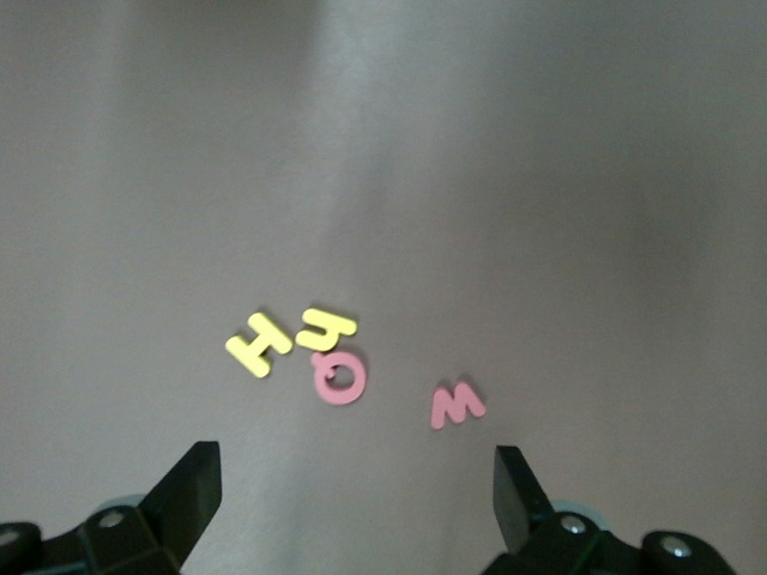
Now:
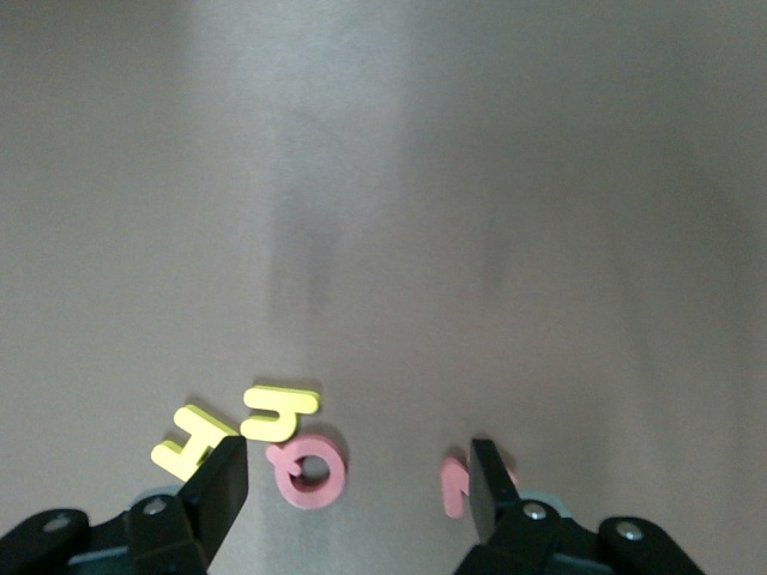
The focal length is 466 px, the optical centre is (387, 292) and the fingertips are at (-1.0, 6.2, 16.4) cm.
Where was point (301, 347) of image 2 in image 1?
[348, 289]
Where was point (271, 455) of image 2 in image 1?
[314, 360]
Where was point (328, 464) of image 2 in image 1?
[354, 373]
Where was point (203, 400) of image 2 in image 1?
[271, 312]
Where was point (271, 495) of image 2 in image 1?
[308, 390]
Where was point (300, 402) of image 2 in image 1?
[343, 325]
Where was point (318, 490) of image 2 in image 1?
[343, 391]
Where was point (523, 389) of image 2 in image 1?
[502, 347]
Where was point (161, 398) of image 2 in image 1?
[239, 305]
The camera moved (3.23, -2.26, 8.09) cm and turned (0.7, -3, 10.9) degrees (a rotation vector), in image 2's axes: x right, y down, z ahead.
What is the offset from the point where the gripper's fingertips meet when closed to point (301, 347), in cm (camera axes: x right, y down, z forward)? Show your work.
Match in image 1: (348, 289)
Lens distortion: small
Without the rotation = (348, 289) rotated by (-0.7, 3, -10.9) degrees = (373, 300)
Shift in x = 373 - 301 = 72 px
Pixels from centre = 373 - 387 = -14 px
Depth = (focal length · move right - pixels from centre · move ahead) / shift = (466 · 3.23 - (-14) · 8.09) / 72 = (1505.18 - (-113.26)) / 72 = 1618.44 / 72 = 22.5 cm
Right of the camera = (x - centre x) · depth / focal length = (301 - 387) · 22.5 / 466 = -4.2 cm
Down from the camera = (y - centre y) · depth / focal length = (347 - 292) · 22.5 / 466 = 2.7 cm
Offset = (right, down, depth) - fingertips = (-4.2, 2.7, 22.5) - (-1.0, 6.2, 16.4) = (-3.2, -3.5, 6.1) cm
Between the fingers? no
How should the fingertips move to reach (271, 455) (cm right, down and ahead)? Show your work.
Match in image 1: (314, 360)
Lens distortion: small
Without the rotation = (314, 360) rotated by (-0.7, 3, -10.9) degrees = (353, 376)
Shift in x = 353 - 271 = 82 px
Pixels from centre = 353 - 387 = -34 px
Depth = (focal length · move right - pixels from centre · move ahead) / shift = (466 · 3.23 - (-34) · 8.09) / 82 = (1505.18 - (-275.06)) / 82 = 1780.24 / 82 = 21.7 cm
Right of the camera = (x - centre x) · depth / focal length = (271 - 387) · 21.7 / 466 = -5.4 cm
Down from the camera = (y - centre y) · depth / focal length = (455 - 292) · 21.7 / 466 = 7.6 cm
Offset = (right, down, depth) - fingertips = (-5.4, 7.6, 21.7) - (-1.0, 6.2, 16.4) = (-4.4, 1.4, 5.3) cm
Between the fingers? no
